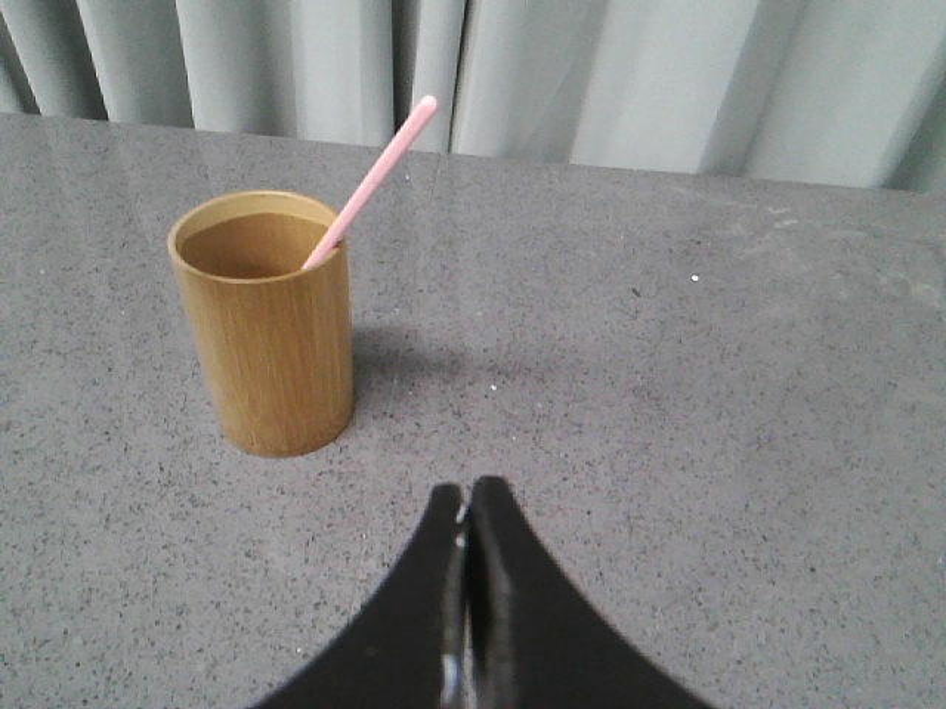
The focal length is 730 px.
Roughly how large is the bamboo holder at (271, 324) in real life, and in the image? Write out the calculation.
Actual size: about 14.7 cm
Opposite edges: (241, 192), (314, 449)
Apparent size = sqrt((314 - 241)^2 + (449 - 192)^2) = 267 px
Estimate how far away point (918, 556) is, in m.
0.396
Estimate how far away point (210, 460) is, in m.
0.411
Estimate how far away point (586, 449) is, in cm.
43.5
